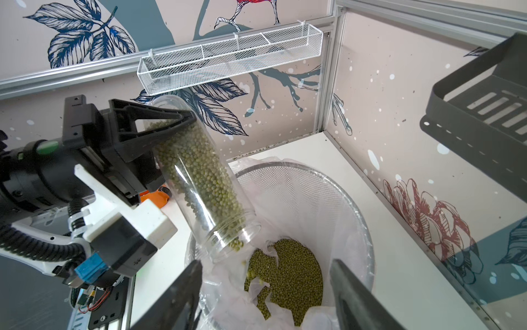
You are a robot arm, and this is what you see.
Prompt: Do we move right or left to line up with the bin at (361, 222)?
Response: right

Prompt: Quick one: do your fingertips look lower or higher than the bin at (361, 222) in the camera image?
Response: lower

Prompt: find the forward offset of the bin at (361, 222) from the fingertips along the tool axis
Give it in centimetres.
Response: around 12 centimetres

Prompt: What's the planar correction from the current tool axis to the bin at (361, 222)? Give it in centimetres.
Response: right: 13 centimetres, down: 9 centimetres

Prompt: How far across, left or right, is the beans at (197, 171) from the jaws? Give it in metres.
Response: left: 0.07 metres

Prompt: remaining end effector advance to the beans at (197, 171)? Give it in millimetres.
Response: around 95 millimetres

